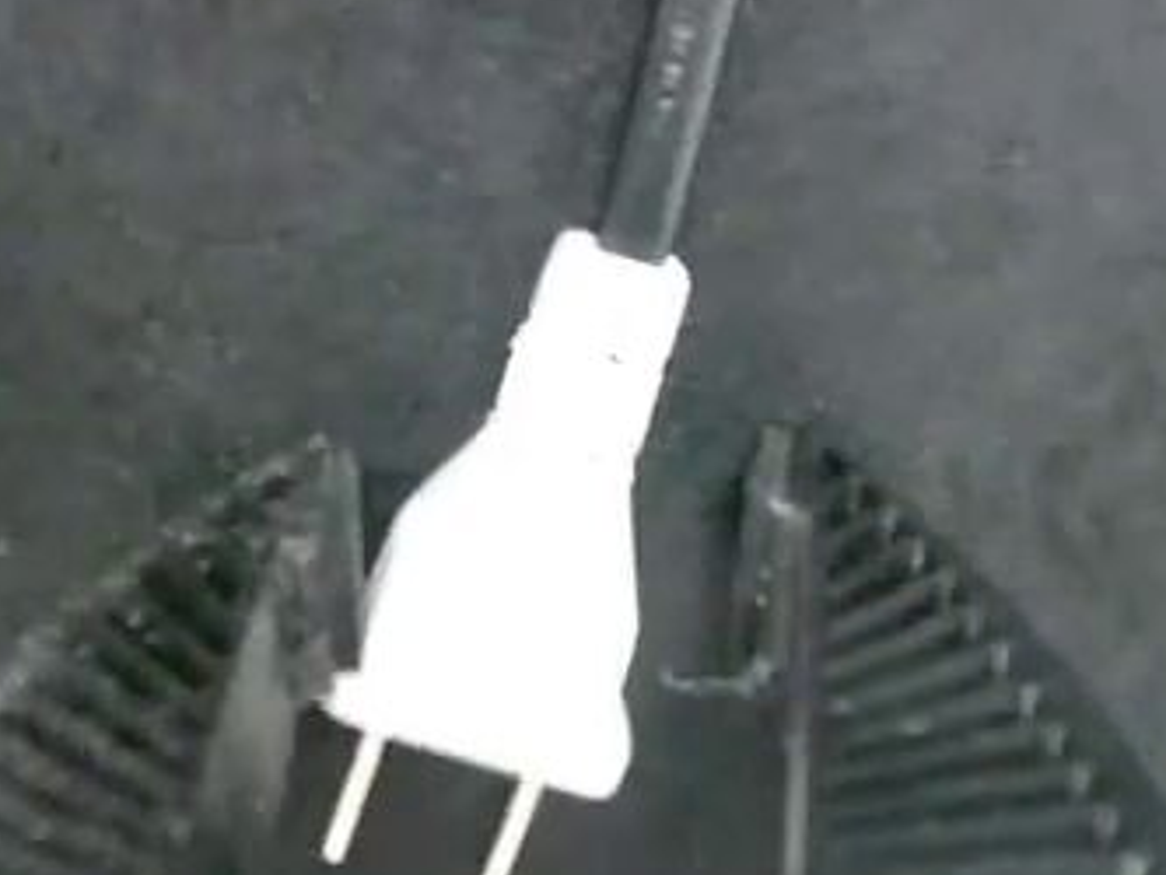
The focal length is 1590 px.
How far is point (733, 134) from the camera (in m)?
0.115
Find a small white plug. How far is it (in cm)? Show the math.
Pixel: (502, 589)
Edge pixels: (394, 523), (636, 605)
Size in pixels = √((636 − 394)² + (605 − 523)²) = 256 px
True size ≈ 2.0 cm
Distance from the camera = focal length × true size / size in pixels = 1590 × 2.0 / 256 = 12.4 cm
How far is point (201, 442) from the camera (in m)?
0.126
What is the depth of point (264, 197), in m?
0.119
